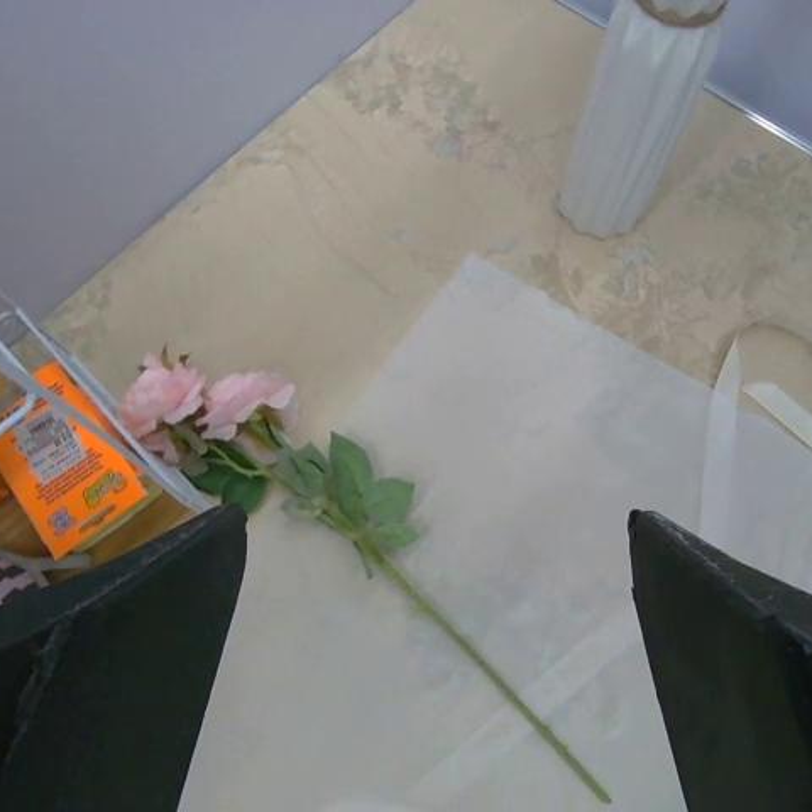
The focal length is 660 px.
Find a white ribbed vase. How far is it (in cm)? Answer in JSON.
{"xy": [653, 66], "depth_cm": 43.4}
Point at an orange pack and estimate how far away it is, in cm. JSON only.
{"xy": [75, 486], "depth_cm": 44.5}
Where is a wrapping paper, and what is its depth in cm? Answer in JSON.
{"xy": [533, 427], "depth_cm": 54.2}
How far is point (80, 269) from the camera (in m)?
0.554
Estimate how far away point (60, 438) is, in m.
0.456
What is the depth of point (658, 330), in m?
0.579
